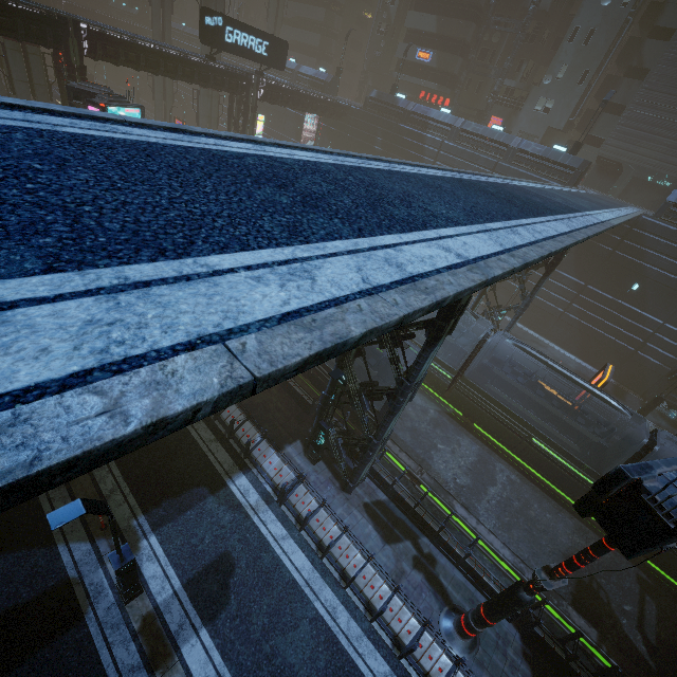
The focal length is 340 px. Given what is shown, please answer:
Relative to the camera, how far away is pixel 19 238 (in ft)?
6.11

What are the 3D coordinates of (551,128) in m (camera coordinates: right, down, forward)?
(24.40, -24.04, 38.75)

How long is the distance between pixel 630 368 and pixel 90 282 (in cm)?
3747

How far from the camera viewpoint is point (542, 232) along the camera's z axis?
6.70 m

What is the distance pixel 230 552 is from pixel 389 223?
12.2 metres

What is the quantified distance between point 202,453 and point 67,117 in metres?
12.6

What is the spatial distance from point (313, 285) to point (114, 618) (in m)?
12.5

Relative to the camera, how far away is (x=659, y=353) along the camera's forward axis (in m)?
26.9

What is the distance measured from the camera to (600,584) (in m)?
15.5

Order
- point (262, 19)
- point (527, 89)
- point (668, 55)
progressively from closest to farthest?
point (668, 55) < point (527, 89) < point (262, 19)

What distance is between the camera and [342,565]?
1185cm

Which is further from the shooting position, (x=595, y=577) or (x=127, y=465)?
(x=595, y=577)

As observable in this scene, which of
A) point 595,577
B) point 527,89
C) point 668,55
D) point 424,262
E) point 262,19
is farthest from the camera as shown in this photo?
point 262,19

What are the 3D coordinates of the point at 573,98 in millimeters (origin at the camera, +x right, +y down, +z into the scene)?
(24684, -25127, 35500)

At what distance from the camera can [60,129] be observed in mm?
3494

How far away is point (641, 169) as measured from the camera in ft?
107

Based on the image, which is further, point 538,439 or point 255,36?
point 255,36

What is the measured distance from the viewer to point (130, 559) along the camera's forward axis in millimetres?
8617

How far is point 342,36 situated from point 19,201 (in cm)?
7106

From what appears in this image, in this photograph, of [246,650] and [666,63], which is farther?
[666,63]

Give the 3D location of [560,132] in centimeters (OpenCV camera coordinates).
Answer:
(2719, -2524, 4153)

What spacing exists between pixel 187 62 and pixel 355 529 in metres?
33.7

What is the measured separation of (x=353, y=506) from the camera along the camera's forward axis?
1400 cm
